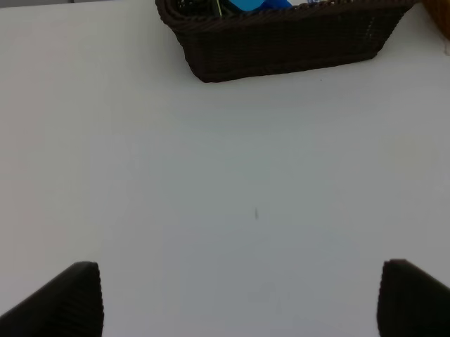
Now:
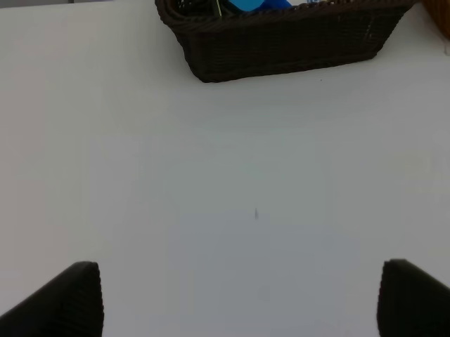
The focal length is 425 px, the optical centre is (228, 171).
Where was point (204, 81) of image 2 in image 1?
[204, 81]
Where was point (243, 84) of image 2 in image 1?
[243, 84]
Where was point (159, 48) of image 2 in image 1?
[160, 47]
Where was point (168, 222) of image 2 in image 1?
[168, 222]
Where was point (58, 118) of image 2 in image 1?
[58, 117]
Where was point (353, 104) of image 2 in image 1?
[353, 104]
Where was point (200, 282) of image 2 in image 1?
[199, 282]
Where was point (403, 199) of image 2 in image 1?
[404, 199]
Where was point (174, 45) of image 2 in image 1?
[174, 45]
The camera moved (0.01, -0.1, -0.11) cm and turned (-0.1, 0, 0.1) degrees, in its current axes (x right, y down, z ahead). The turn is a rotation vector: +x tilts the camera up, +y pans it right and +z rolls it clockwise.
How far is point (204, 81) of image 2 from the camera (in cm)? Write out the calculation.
Same point in image 1: (204, 81)
Lens distortion: small
Without the rotation = (204, 81) rotated by (0.1, 0, -0.1) degrees = (204, 80)
Shift in y = 80 - 81 = -1 px, too small to triangulate
Depth by eye ≈ 53.7 cm
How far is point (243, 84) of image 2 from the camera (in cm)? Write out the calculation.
Same point in image 1: (243, 84)
Lens distortion: small
Without the rotation = (243, 84) rotated by (0.1, 0, -0.1) degrees = (243, 83)
Shift in y = 83 - 84 = -1 px, too small to triangulate
Depth by eye ≈ 53.7 cm
